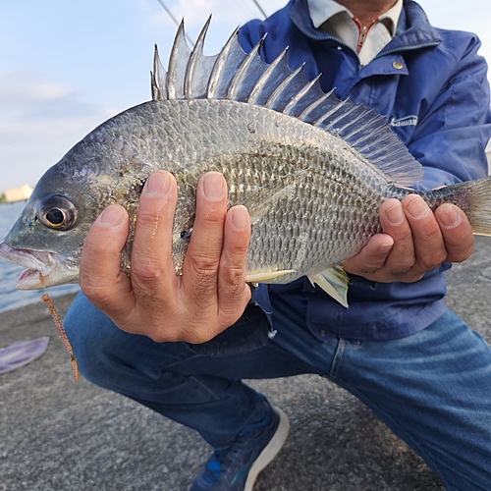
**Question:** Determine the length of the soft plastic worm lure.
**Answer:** about 60 mm

